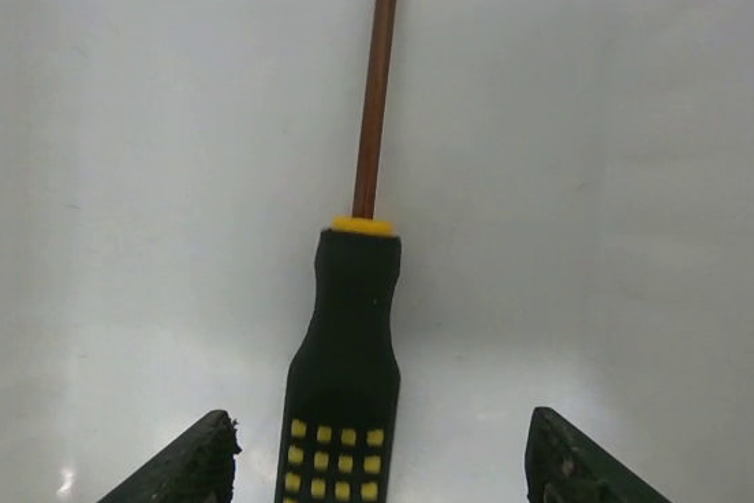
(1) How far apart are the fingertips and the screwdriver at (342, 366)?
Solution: 2.0 centimeters
